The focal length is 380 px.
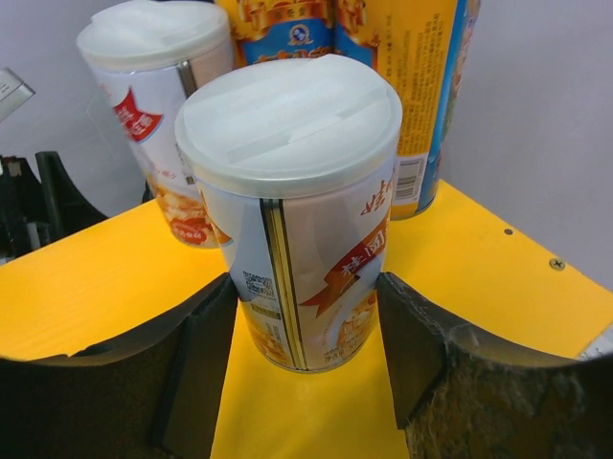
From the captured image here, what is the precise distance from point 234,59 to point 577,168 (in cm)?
47.8

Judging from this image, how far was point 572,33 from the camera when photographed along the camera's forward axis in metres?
0.41

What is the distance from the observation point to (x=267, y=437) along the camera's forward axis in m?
0.16

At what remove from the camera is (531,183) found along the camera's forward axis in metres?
0.53

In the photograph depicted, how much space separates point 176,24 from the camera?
0.523ft

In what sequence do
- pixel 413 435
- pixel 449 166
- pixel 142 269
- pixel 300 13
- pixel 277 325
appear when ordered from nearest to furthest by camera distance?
pixel 413 435
pixel 277 325
pixel 300 13
pixel 142 269
pixel 449 166

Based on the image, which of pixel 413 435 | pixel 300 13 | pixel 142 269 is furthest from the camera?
pixel 142 269

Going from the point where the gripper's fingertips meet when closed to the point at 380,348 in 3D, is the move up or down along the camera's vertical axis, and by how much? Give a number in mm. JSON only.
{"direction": "down", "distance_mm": 37}

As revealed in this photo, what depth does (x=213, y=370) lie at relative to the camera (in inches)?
4.34

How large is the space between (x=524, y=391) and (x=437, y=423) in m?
0.04

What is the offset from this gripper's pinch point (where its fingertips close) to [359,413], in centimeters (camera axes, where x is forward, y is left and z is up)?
(1.3, -2.2, -6.0)

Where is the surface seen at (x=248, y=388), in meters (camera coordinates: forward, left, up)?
(0.172, 0.028, -0.071)

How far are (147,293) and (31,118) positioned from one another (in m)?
0.46

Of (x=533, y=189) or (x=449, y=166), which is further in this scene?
(x=449, y=166)

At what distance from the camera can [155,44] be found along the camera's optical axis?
152 millimetres

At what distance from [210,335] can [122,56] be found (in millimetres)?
120

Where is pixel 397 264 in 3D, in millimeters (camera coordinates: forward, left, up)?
(217, -51, -18)

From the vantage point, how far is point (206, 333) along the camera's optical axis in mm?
103

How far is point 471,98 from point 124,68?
504mm

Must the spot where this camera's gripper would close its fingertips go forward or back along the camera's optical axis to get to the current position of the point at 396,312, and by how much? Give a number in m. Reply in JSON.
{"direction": "back", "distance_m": 0.032}

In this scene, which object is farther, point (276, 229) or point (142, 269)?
point (142, 269)

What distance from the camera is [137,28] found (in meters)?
0.16

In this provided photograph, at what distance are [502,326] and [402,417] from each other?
0.342 feet

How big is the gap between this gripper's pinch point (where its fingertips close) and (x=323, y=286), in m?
0.03

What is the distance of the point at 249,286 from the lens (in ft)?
0.41

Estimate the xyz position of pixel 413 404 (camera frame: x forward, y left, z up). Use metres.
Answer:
(0.098, -0.027, -0.045)

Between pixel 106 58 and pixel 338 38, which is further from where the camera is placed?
pixel 338 38
